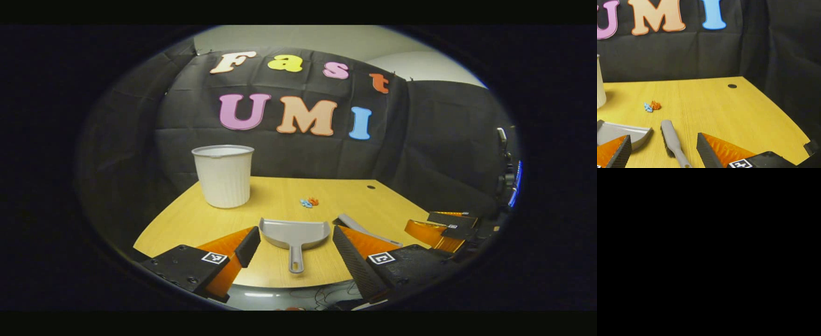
### What's the distance from my viewpoint to the grey small broom at pixel x=676, y=146? Report lengths in centimeters.
Roughly 31.8 centimeters.

### How far from the camera would you say the dustpan at pixel x=618, y=131 is? Report lengths in centimeters.
It's 37.5 centimeters away.

### From the spot at pixel x=722, y=21, how far is the spot at pixel x=764, y=144? Report lengths in centimeters.
My estimate is 87.8 centimeters.

### Is the spot at pixel x=718, y=8 less than 50 centimeters from the camera?
no

### please estimate depth for the spot at pixel x=764, y=144
Report lengths in centimeters.
It's about 40.5 centimeters away.

### Distance of the grey small broom at pixel x=676, y=146 relative to the dustpan at pixel x=618, y=131? Report lengths in centimeters.
It comes to 23.2 centimeters.

